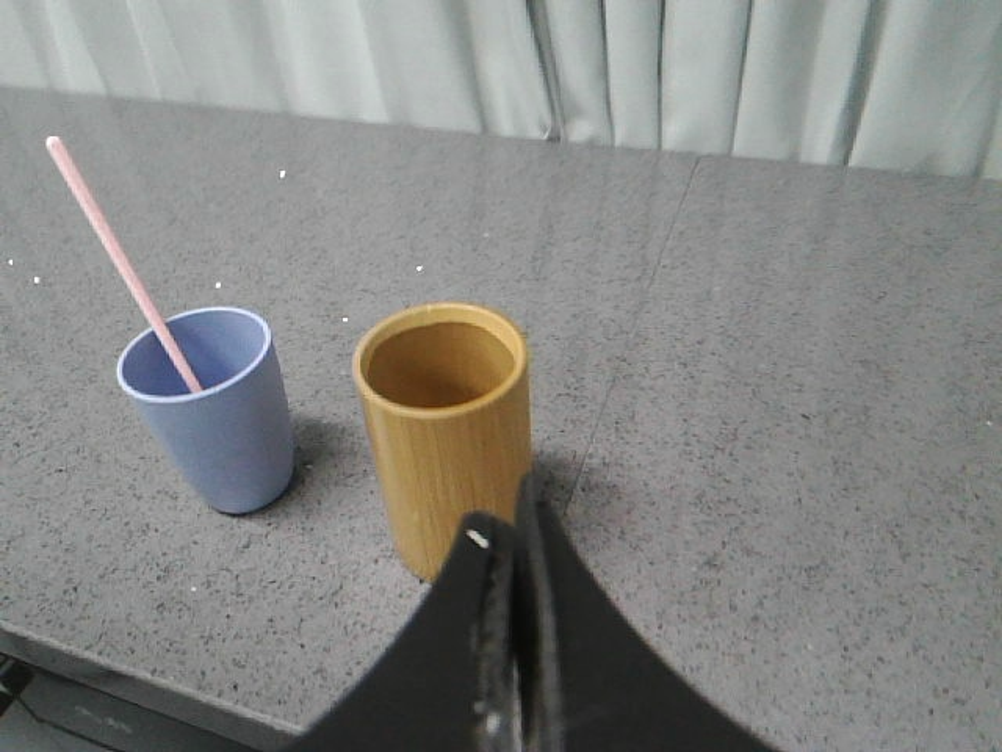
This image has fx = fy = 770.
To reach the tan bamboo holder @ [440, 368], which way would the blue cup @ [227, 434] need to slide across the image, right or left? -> right
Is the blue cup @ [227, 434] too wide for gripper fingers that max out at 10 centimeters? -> nope
